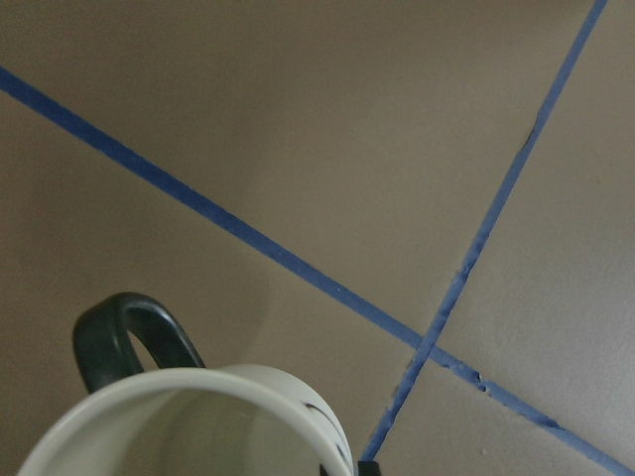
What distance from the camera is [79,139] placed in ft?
0.79

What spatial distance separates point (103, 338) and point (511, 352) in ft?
1.04

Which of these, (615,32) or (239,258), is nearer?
(239,258)

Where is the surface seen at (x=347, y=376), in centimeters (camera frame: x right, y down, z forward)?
(2.0, 8.9, 30.3)

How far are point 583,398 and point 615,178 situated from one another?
0.20 meters

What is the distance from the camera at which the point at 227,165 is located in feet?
0.89

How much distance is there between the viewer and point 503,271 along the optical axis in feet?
1.17

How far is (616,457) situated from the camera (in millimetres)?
404

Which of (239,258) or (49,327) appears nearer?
(49,327)

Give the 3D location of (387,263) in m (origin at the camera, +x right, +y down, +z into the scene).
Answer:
(0.047, 0.015, 0.315)

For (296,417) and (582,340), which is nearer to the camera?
(296,417)

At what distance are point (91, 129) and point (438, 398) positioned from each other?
0.28 m

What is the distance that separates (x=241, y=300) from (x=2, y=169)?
0.14m

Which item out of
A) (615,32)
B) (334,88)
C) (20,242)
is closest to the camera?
(20,242)

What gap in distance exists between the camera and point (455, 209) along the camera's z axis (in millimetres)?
340

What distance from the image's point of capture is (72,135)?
240mm

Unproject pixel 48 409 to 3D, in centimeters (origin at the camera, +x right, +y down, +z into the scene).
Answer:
(-13.8, 8.6, 23.5)

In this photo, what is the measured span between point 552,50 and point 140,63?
12.82 inches

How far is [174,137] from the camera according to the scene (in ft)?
0.85

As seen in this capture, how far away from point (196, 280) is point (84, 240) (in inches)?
2.43

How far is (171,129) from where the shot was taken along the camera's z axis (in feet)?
0.85

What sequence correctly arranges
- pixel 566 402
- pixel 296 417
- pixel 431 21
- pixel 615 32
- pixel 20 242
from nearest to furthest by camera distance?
pixel 296 417, pixel 20 242, pixel 431 21, pixel 566 402, pixel 615 32

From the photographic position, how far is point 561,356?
380 millimetres
